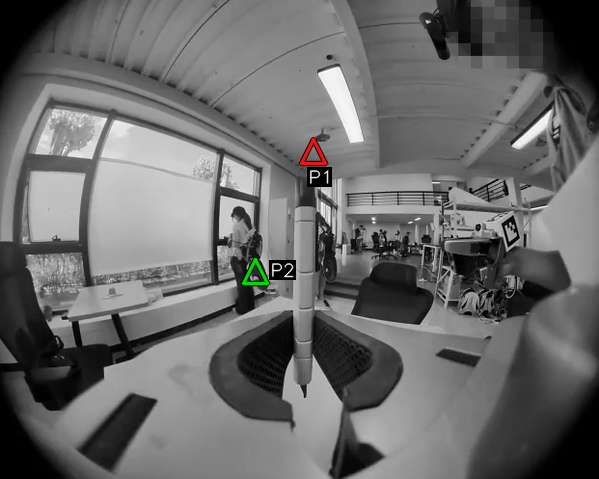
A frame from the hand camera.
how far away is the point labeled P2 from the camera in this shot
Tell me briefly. The depth is 2.00 meters.
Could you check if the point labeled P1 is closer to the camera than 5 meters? yes
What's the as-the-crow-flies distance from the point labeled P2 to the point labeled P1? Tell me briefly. My estimate is 2.53 meters.
